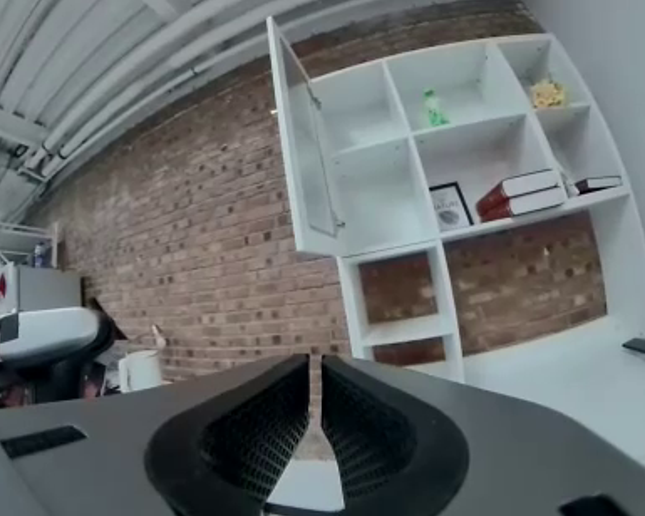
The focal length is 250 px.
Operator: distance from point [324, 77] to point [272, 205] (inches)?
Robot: about 23.3 inches
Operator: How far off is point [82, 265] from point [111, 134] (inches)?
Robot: about 42.8 inches
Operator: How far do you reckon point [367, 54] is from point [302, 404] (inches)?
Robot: about 57.2 inches
